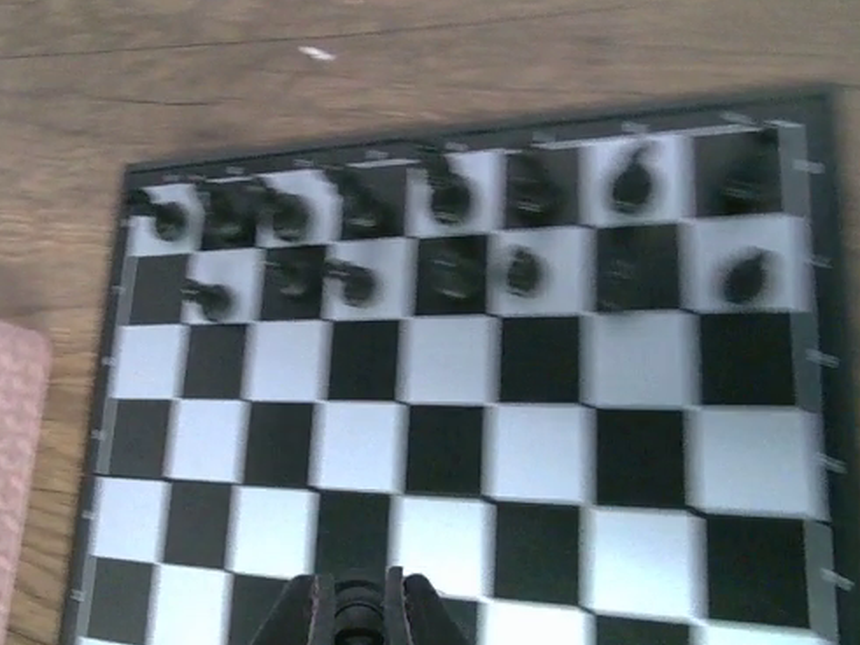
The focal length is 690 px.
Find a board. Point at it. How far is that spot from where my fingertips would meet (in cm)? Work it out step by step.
Where the fingertips would meet: at (358, 616), depth ≈ 9.5 cm
Board: at (477, 356), depth ≈ 24.1 cm
Ahead = object depth - fingertip depth = 24.1 - 9.5 = 14.6 cm
Right of the fingertips ≈ 4.4 cm
Down from the fingertips ≈ -3.9 cm
Straight-line distance = √(ahead² + right² + down²) = √(14.6² + 4.4² + (-3.9)²) = 15.7 cm
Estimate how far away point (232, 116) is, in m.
0.320
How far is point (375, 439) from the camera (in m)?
0.247
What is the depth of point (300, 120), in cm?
30.6
